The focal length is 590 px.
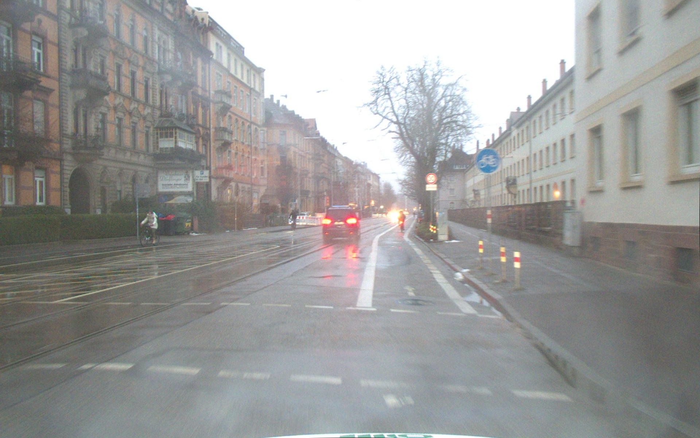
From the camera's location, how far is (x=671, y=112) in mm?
11219

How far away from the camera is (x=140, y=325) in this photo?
27.3 ft

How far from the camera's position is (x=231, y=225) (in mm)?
47780

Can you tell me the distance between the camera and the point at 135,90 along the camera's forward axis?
45.0 meters

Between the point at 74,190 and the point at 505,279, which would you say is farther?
the point at 74,190

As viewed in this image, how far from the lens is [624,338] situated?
287 inches

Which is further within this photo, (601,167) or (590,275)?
(601,167)

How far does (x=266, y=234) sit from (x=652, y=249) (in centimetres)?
5868

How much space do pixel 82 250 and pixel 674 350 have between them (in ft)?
76.2

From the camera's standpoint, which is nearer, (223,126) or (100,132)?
(100,132)

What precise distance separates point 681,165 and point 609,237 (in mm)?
4168

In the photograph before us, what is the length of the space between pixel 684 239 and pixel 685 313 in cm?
290

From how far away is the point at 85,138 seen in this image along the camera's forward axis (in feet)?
125

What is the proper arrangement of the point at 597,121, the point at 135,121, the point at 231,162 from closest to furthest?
the point at 597,121 → the point at 135,121 → the point at 231,162

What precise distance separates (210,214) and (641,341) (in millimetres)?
38429

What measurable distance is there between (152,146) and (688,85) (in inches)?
1694

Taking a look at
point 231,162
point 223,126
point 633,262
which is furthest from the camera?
point 231,162

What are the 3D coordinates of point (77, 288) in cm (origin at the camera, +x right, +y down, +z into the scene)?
(-596, 149, 1259)

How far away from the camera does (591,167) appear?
16.5 metres

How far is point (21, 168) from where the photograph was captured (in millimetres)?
31833

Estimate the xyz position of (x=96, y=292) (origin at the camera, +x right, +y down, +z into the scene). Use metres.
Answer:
(-5.21, 1.46, 11.82)

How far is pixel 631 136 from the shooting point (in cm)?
1375

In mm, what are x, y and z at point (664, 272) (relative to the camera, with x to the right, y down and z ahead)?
(6089, 1073, 11618)
